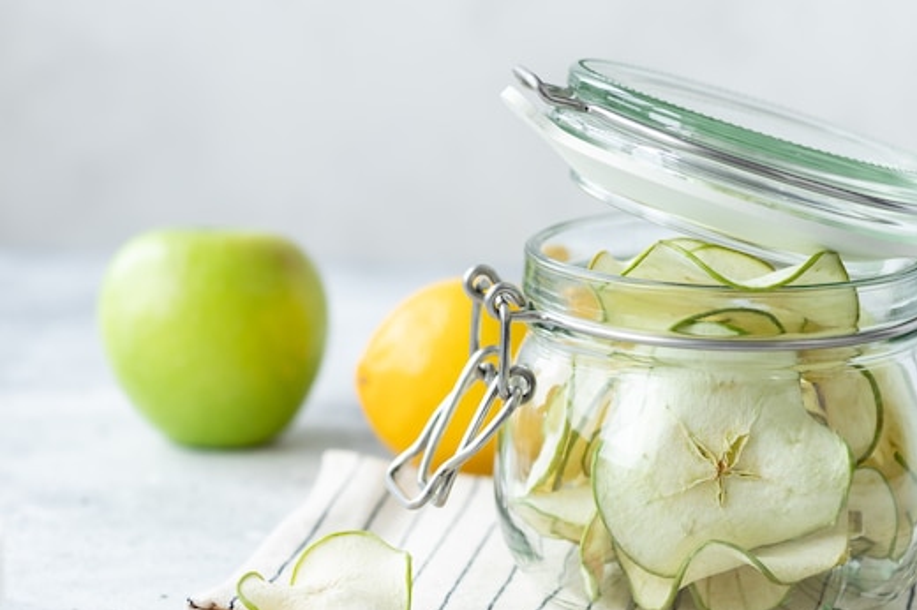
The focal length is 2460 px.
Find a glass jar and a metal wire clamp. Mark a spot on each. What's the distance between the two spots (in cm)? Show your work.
Glass jar: pixel (718, 367), depth: about 58.4 cm
Metal wire clamp: pixel (469, 378), depth: about 60.5 cm
Difference across the image: about 6.0 cm
Depth difference = 60.5 - 58.4 = 2.1 cm
Straight-line distance = sqrt(difference across the image^2 + depth difference^2) = sqrt(6.0^2 + 2.1^2) = 6.4 cm
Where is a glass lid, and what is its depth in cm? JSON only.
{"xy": [732, 163], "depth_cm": 57.9}
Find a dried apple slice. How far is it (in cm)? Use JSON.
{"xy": [715, 466], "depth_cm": 57.8}
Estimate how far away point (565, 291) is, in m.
0.597
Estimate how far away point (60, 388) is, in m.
0.890
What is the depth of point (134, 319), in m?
0.794
